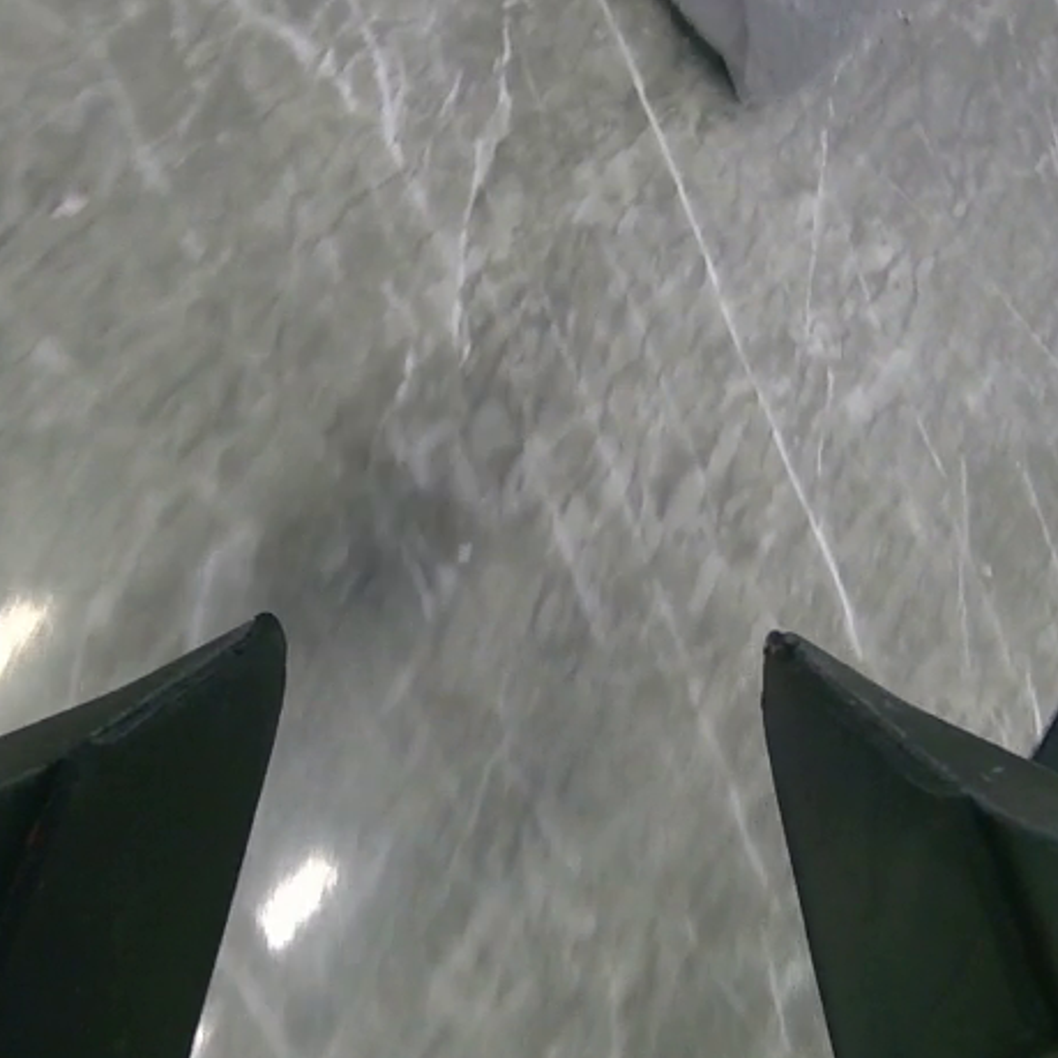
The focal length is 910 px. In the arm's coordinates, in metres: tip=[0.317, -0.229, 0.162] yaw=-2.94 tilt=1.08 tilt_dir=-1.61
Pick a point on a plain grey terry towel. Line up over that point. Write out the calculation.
Plain grey terry towel: at (777, 33)
Spot straight below the gripper: (348, 656)
Offset right in the image ≈ 0.166 m
Offset up in the image ≈ 0.264 m
Image right, in the arm's axes = (cos(yaw), sin(yaw)) = (cos(-2.94), sin(-2.94)) = (-0.980, -0.200)
Image up, in the arm's axes = (-sin(yaw), cos(yaw)) = (0.200, -0.980)
Move = offset right × image right + offset up × image up = 0.166 × (-0.980, -0.200) + 0.264 × (0.200, -0.980) = (-0.110, -0.292) m
Target = tip + move = (0.317, -0.229) + (-0.110, -0.292) = (0.207, -0.521) m
Distance to move = √((-0.110)² + (-0.292)²) = 0.312 m
Lined up before moving (within 0.02 m)? 0.312 ≥ 0.02, so no
